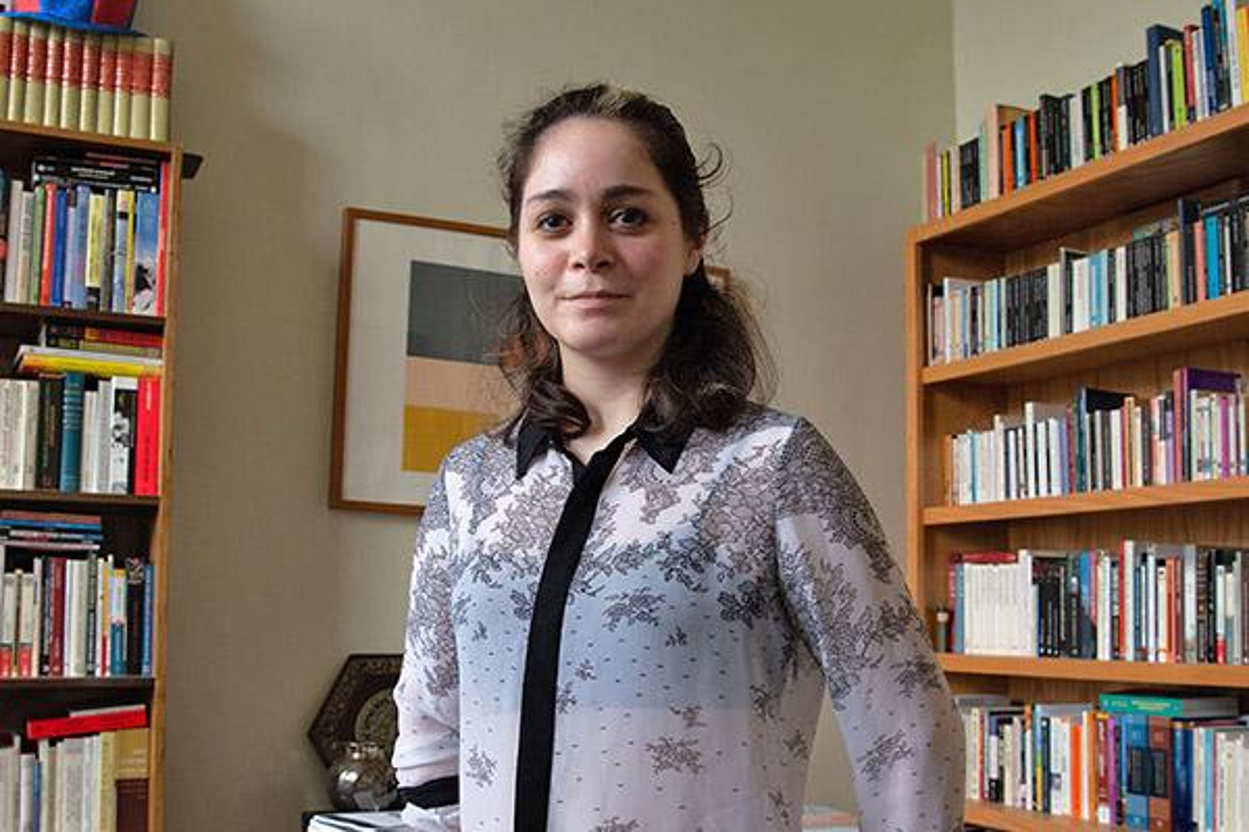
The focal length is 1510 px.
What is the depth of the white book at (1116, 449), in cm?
300.0
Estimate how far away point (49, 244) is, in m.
2.736
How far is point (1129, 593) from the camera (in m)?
2.916
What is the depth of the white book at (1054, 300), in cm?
319.5
